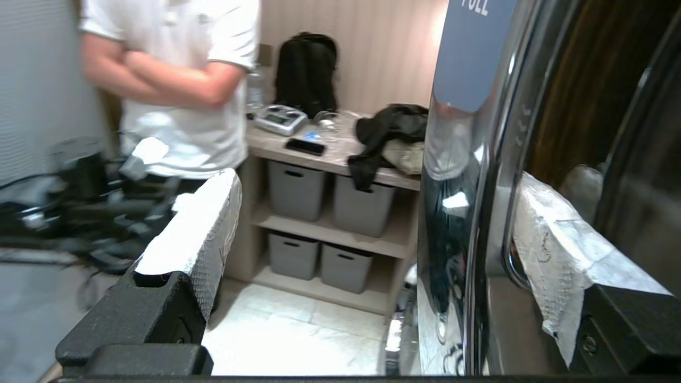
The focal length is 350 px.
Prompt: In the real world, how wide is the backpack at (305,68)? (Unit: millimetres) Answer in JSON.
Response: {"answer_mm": 221}

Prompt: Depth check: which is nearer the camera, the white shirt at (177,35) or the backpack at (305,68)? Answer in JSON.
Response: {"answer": "white shirt"}

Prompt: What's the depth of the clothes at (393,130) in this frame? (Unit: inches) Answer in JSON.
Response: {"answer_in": 47.6}

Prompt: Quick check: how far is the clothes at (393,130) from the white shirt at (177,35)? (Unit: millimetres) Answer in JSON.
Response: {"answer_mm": 711}

